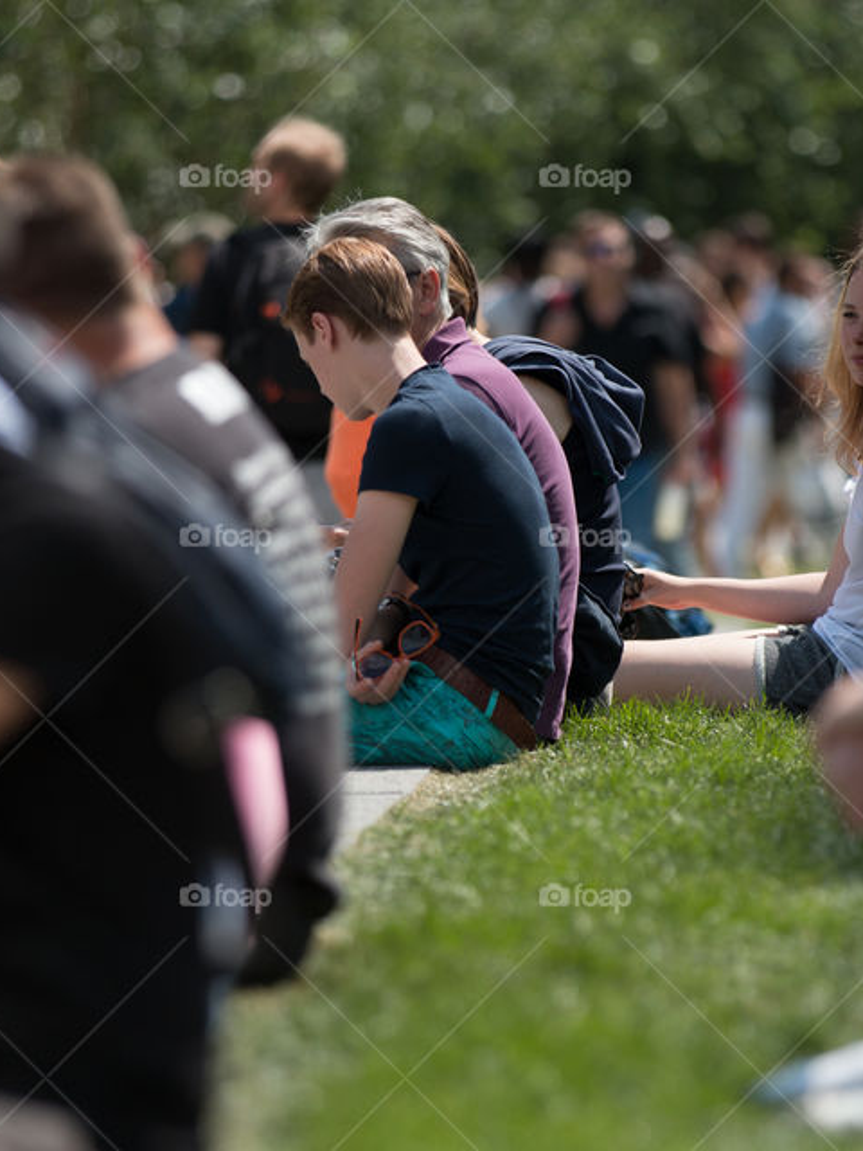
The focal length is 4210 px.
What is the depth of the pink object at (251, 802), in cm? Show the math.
Opposite edges: (242, 718), (267, 884)
Actual size ≈ 24.6 cm
Size in pixels = √((267 - 242)² + (884 - 718)²) = 168 px
Depth = focal length · actual size / size in pixels = 4210 · 24.6 / 168 = 616.5 cm
